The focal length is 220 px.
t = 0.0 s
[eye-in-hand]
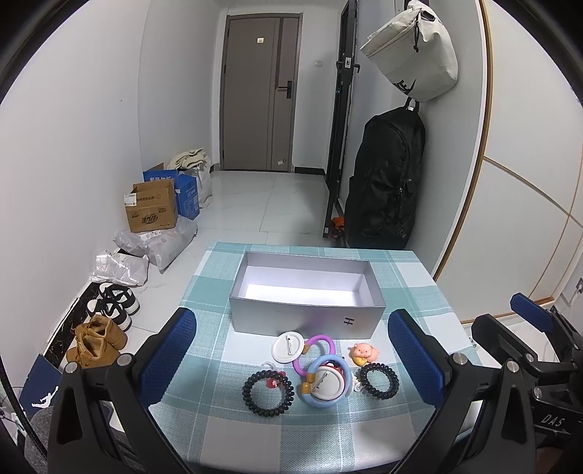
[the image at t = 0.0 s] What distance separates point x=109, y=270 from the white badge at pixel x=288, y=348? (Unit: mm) The Euclidean distance from point x=109, y=270 to the white badge at pixel x=288, y=348 measures 972 mm.
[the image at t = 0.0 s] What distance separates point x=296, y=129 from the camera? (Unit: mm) The z-distance from the camera to point x=296, y=129 is 2235 mm.
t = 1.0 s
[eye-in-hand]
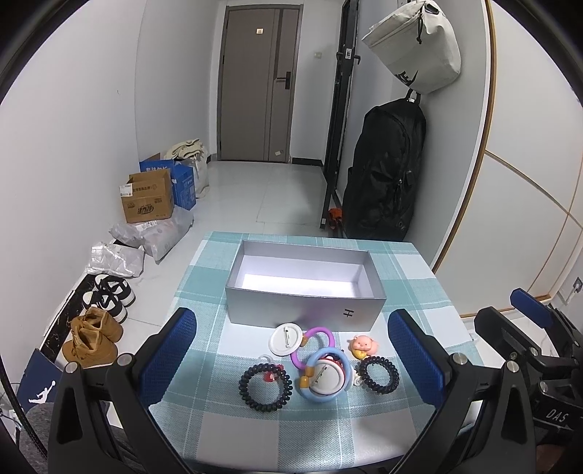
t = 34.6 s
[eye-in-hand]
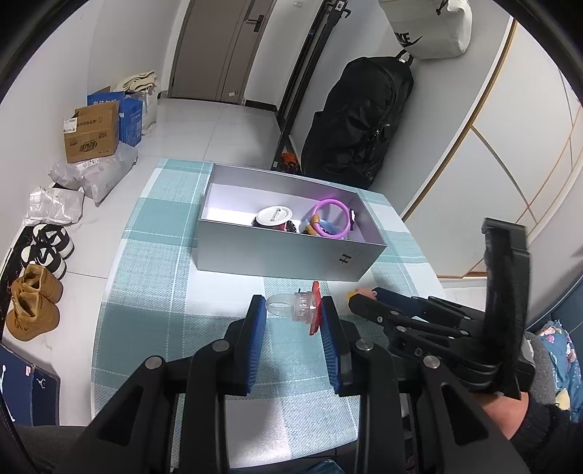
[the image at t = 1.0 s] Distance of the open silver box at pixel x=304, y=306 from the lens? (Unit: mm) The z-distance from the camera to the open silver box at pixel x=304, y=306 is 240 mm.
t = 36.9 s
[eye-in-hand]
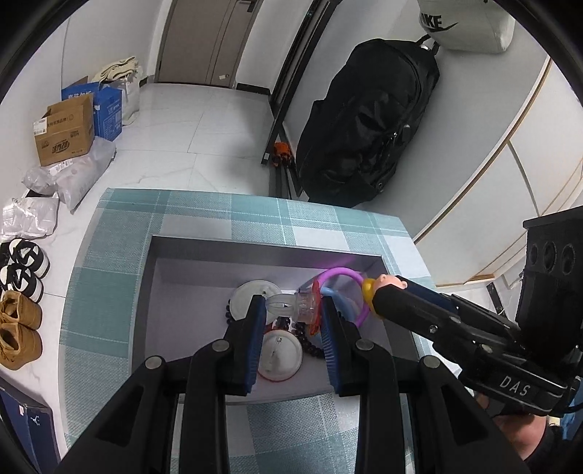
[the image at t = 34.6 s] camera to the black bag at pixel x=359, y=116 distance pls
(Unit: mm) The camera is separated from the black bag at pixel x=359, y=116 by 447 mm.
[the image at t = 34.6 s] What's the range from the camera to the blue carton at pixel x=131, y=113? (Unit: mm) The estimated depth of the blue carton at pixel x=131, y=113 from the camera is 799 mm.
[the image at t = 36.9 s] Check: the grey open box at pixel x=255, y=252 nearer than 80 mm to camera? no
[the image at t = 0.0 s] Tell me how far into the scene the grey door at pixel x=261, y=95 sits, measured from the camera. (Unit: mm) The z-distance from the camera to the grey door at pixel x=261, y=95 is 2007 mm.
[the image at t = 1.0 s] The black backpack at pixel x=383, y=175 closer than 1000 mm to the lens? yes
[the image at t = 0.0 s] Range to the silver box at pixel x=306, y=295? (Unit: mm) Relative to the camera, the silver box at pixel x=306, y=295 sits at a depth of 332 mm.
